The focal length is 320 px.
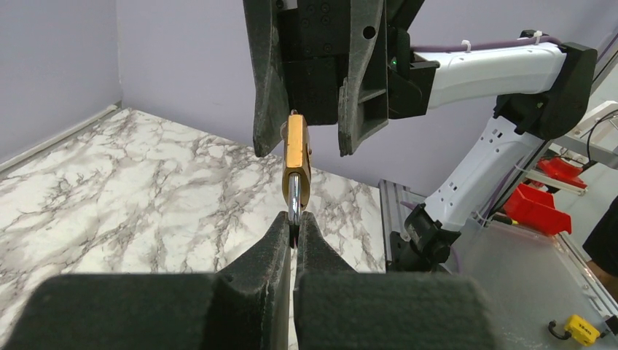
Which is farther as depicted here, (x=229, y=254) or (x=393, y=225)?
(x=393, y=225)

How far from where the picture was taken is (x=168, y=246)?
520 mm

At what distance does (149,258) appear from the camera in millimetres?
492

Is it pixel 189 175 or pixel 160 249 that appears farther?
pixel 189 175

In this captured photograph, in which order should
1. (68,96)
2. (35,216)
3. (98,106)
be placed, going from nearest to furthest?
(35,216) < (68,96) < (98,106)

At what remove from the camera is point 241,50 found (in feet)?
2.44

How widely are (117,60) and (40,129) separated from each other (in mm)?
267

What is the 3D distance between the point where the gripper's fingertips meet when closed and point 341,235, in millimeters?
533

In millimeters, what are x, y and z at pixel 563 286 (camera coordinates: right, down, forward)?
(598, 257, 742)

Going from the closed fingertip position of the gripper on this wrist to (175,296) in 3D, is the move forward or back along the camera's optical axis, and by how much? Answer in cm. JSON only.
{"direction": "back", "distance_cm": 11.6}

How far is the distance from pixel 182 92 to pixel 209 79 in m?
0.09

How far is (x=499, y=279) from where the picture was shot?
2.273 ft

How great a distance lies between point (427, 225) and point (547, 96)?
259 millimetres

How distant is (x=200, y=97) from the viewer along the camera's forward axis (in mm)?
823

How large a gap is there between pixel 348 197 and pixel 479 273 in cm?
33.4

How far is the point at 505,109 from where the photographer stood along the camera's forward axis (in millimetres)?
458

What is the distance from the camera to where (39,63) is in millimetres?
584

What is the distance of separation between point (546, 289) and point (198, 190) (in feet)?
2.65

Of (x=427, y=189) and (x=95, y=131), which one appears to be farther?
(x=427, y=189)

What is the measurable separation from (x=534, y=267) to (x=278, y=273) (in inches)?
35.78

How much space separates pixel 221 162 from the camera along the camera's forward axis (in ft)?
2.45

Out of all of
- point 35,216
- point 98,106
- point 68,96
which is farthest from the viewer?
point 98,106

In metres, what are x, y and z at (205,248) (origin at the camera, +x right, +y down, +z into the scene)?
(-0.181, 0.119, 0.539)

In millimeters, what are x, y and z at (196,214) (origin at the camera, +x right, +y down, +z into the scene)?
(-218, 67, 595)

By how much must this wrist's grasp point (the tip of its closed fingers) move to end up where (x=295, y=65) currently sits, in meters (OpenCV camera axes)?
(-0.005, -0.104, 0.088)

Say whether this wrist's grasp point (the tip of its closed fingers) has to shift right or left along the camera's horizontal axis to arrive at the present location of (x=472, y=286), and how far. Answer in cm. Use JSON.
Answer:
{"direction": "right", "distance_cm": 2.5}

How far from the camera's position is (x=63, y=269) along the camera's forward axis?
0.44 metres
